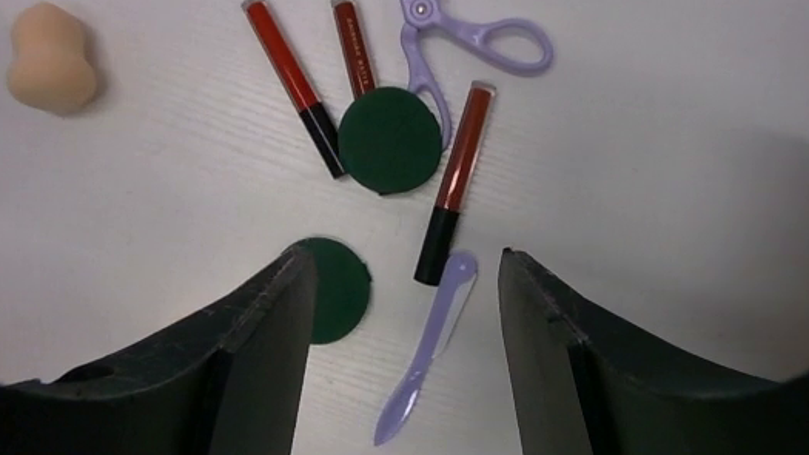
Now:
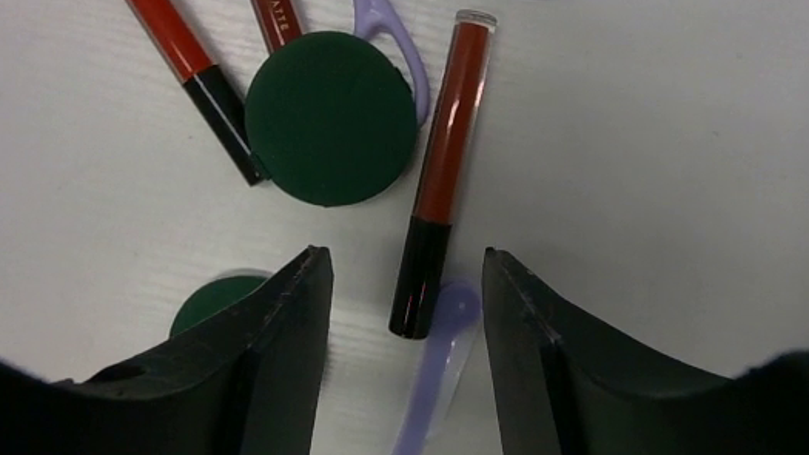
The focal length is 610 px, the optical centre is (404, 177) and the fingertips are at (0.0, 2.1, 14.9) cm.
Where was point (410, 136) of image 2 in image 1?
[437, 156]
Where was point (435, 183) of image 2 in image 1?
[450, 186]
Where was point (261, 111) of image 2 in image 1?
[348, 132]
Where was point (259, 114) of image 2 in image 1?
[345, 135]
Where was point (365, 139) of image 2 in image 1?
[410, 154]
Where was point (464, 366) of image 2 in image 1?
[463, 307]
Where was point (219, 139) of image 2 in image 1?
[317, 148]
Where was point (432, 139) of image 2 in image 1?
[451, 159]
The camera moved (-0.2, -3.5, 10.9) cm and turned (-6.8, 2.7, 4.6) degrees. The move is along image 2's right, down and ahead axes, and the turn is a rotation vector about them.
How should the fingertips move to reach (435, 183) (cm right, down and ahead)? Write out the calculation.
Match in image 1: (450, 186)
Lens distortion: small
With the camera's turn undone = (450, 186) rotated by (6.8, -2.7, -4.6) degrees = (419, 111)
Disparity in y = 111 - 183 = -72 px
Pixels from centre = 111 - 177 = -66 px
Depth = (focal length · move down - pixels from centre · move ahead) / disparity = (610 · (-3.5) - (-66) · 10.9) / (-72) = (-2135 - (-719.4)) / (-72) = -1415.6 / (-72) = 19.7 cm
Right of the camera = (x - centre x) · depth / focal length = (435 - 404) · 19.7 / 610 = 1.0 cm
Down from the camera = (y - centre y) · depth / focal length = (183 - 177) · 19.7 / 610 = 0.2 cm
From the fingertips = (right, down, depth) - fingertips = (1.0, 0.2, 19.7) - (0.0, 2.1, 14.9) = (1.0, -1.9, 4.8) cm
Would the fingertips close on that exact spot? no
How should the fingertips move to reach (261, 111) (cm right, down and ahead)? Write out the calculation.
Match in image 1: (348, 132)
Lens distortion: small
With the camera's turn undone = (348, 132) rotated by (6.8, -2.7, -4.6) degrees = (311, 64)
Disparity in x = 311 - 261 = 50 px
Pixels from centre = 311 - 404 = -93 px
Depth = (focal length · move right - pixels from centre · move ahead) / disparity = (610 · (-0.2) - (-93) · 10.9) / 50 = (-122 - (-1013.7)) / 50 = 891.7 / 50 = 17.8 cm
Right of the camera = (x - centre x) · depth / focal length = (261 - 404) · 17.8 / 610 = -4.2 cm
Down from the camera = (y - centre y) · depth / focal length = (111 - 177) · 17.8 / 610 = -1.9 cm
From the fingertips = (right, down, depth) - fingertips = (-4.2, -1.9, 17.8) - (0.0, 2.1, 14.9) = (-4.2, -4.0, 2.9) cm
Would the fingertips close on that exact spot? no
